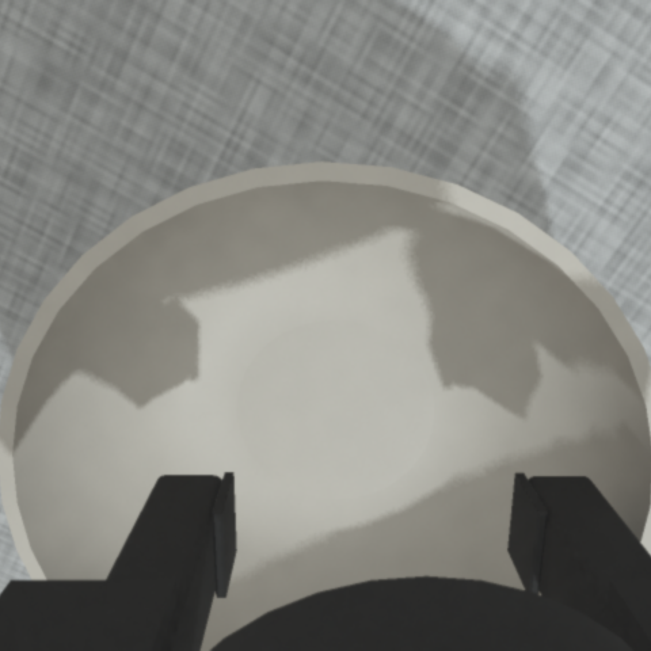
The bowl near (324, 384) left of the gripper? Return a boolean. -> True
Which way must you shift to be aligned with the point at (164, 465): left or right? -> left
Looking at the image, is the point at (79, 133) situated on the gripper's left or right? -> left
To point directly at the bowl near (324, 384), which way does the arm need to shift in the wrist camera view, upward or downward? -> up
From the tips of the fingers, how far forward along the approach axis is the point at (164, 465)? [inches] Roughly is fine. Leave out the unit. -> 1
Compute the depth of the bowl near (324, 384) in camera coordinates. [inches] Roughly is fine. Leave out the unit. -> 6
